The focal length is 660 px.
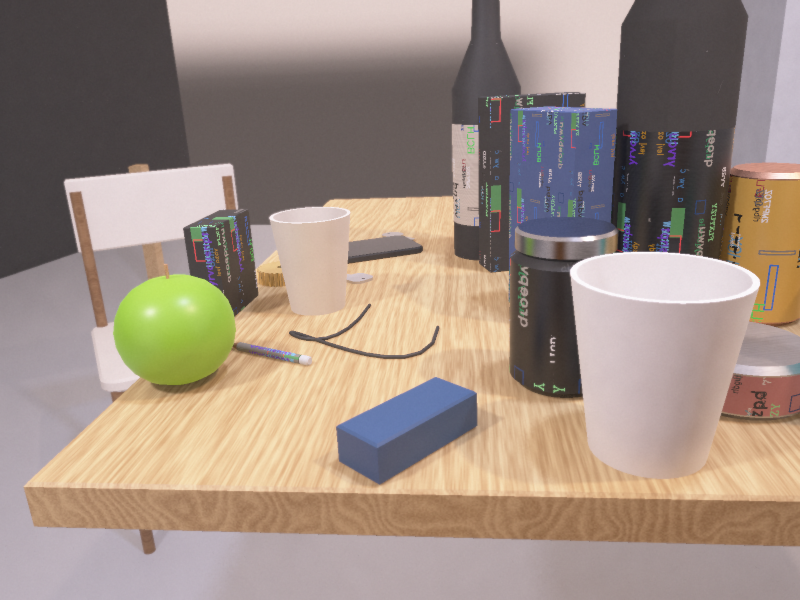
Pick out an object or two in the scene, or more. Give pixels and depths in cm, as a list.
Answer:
- block (406,428): 35.0 cm
- can (766,236): 50.1 cm

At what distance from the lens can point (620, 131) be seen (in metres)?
0.515

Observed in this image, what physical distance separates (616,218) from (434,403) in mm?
257

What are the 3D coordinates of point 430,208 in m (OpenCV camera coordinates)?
(0.049, -0.147, 1.053)

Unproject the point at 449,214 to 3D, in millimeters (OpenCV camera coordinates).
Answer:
(76, -130, 1002)

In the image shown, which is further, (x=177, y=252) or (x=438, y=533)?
(x=177, y=252)

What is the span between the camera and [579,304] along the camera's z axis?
0.334m

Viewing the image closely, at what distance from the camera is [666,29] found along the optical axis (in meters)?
0.463

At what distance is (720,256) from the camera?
0.533m

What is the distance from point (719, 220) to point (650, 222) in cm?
5.4

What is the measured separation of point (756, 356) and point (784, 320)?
0.159 metres

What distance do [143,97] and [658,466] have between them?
5.471m

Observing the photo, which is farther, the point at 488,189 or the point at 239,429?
the point at 488,189

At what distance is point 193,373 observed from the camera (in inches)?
17.68

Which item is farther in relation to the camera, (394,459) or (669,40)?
(669,40)

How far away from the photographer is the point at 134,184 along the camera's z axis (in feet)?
5.588

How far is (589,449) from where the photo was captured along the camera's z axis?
368 mm

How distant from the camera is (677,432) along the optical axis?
32.5 centimetres
